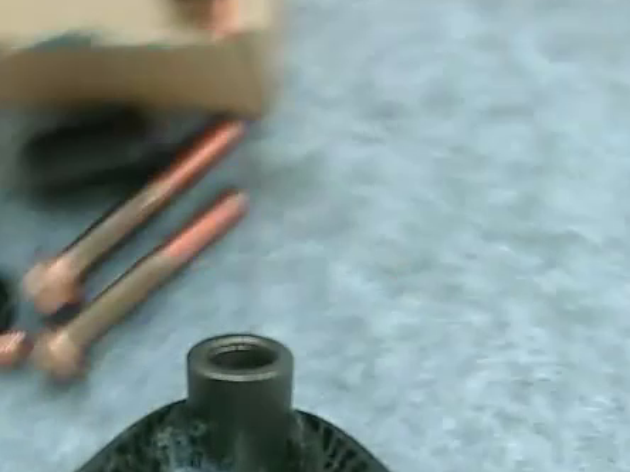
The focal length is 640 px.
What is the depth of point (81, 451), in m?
0.192
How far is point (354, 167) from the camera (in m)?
0.186
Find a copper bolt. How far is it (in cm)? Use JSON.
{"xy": [60, 350], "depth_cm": 18.0}
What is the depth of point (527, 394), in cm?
17.6
